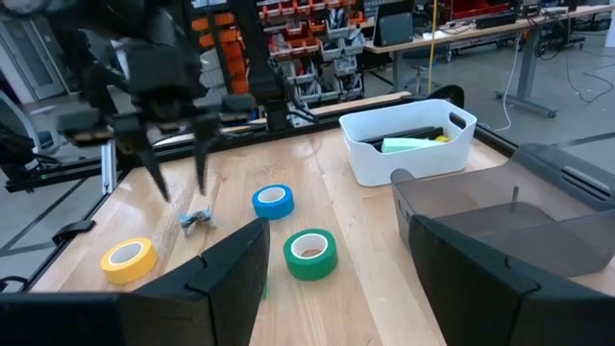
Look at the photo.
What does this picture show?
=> A robot workspace with a wooden tabletop holding several rolls of coloured tape, a white bin and a grey translucent bin, with dark gripper parts in view and a workshop behind.
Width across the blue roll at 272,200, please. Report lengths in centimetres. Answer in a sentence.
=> Edge to edge, the blue roll at 272,200 spans 6 cm.
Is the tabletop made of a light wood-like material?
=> Yes, the tabletop has a light wood look.
